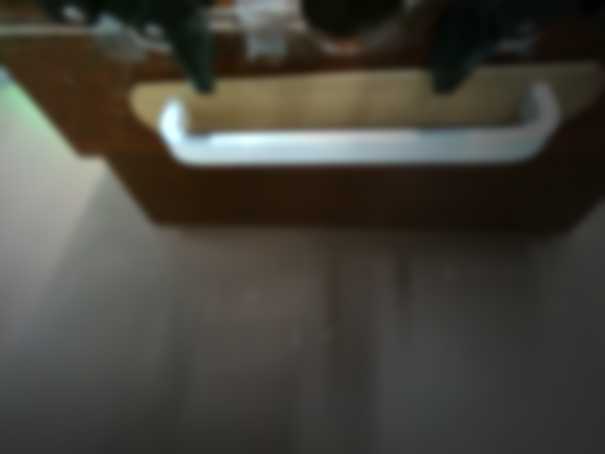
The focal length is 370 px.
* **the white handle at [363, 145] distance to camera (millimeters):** 151
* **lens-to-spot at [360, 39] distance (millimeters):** 152
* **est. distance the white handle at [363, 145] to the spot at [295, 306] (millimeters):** 156
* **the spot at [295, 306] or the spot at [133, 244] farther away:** spot at [133, 244]
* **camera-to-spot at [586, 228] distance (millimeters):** 282
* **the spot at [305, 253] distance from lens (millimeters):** 296
